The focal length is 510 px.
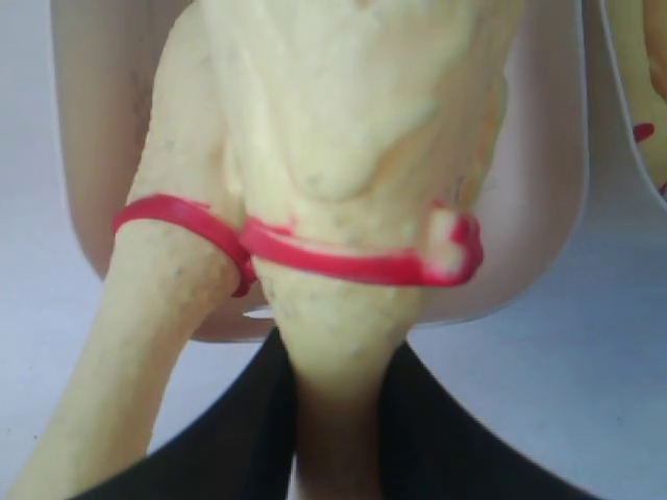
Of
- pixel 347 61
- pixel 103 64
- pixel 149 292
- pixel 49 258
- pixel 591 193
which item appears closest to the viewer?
pixel 347 61

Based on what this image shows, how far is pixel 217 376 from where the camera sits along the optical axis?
1.020 ft

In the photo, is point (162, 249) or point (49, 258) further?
point (49, 258)

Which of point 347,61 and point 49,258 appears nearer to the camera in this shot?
point 347,61

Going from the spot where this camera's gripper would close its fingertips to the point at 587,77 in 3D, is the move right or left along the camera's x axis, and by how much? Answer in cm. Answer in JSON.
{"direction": "right", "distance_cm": 8.8}

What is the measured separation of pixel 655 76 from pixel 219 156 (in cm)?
25.0

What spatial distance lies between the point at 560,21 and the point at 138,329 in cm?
17.4

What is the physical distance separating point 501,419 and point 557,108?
0.207 m

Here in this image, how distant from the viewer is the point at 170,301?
0.146m

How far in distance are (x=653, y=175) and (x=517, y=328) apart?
0.382 feet

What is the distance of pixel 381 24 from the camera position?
0.211ft

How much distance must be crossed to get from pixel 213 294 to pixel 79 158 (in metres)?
0.067

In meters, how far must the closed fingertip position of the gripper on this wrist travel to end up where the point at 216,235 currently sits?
0.056

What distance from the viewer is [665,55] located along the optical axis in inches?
10.69

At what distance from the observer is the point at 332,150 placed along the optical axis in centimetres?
7.0

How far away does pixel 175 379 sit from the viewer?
0.310m

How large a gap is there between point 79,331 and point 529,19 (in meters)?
0.289

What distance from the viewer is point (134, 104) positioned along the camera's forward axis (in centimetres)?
21.0

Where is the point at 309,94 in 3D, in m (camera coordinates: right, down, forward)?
(-0.003, -0.018, 0.068)

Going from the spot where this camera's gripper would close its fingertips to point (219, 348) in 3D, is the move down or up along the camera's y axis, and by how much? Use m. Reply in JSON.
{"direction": "down", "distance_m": 0.042}

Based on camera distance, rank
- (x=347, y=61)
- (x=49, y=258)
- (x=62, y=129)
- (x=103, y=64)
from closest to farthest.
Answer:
(x=347, y=61)
(x=62, y=129)
(x=103, y=64)
(x=49, y=258)

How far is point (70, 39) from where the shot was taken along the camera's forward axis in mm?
174

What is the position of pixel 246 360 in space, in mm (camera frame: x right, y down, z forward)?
(-52, 81, 312)

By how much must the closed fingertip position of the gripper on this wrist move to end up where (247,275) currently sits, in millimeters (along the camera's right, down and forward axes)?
(-29, -16, 44)

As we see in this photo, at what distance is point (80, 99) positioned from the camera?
0.177 meters

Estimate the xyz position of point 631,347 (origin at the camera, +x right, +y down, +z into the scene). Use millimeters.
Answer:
(185, 75, 321)
